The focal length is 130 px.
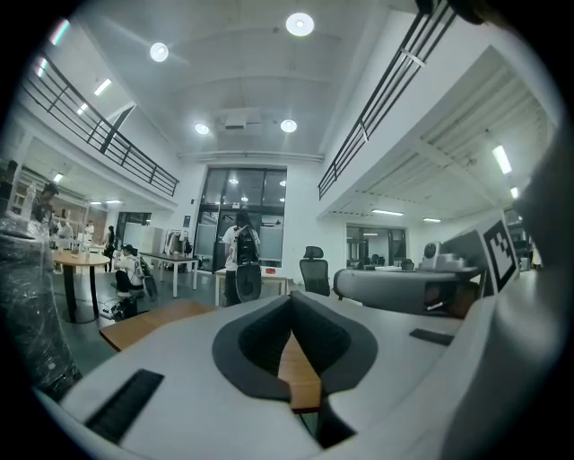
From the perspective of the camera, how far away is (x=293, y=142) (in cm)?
464.8

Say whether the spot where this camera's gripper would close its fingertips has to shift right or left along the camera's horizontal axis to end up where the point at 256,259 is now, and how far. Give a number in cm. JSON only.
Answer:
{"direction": "left", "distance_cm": 35.1}

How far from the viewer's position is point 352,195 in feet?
10.126

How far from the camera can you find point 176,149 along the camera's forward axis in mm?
4074

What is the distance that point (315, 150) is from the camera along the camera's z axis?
4.948 meters

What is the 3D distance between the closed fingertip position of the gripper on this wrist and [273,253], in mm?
4824

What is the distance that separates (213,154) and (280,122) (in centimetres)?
286.0

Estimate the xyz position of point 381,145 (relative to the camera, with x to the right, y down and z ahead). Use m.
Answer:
(1.352, -1.216, 1.566)

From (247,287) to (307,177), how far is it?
4.856m

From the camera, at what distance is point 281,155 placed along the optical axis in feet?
16.213

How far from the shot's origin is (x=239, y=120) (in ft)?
11.025

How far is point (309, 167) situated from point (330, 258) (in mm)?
3704

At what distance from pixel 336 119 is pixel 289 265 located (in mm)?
5028

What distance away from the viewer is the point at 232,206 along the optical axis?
4965 mm

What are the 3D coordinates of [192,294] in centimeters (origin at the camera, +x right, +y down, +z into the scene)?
(-207.6, 142.0, 237.5)

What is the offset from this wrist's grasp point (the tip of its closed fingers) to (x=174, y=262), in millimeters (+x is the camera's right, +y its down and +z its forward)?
(-2103, 580, 1890)

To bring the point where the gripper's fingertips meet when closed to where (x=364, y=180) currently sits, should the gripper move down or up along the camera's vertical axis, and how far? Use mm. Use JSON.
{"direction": "up", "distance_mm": 960}

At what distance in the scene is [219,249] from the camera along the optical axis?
15.391 ft

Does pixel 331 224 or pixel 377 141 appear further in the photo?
pixel 331 224

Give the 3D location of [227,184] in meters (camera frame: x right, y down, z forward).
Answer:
(-2.521, -1.783, 5.107)

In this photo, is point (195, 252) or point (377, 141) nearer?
point (377, 141)

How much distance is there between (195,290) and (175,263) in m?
0.998

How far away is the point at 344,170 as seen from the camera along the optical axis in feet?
9.662

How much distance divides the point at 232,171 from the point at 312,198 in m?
3.516
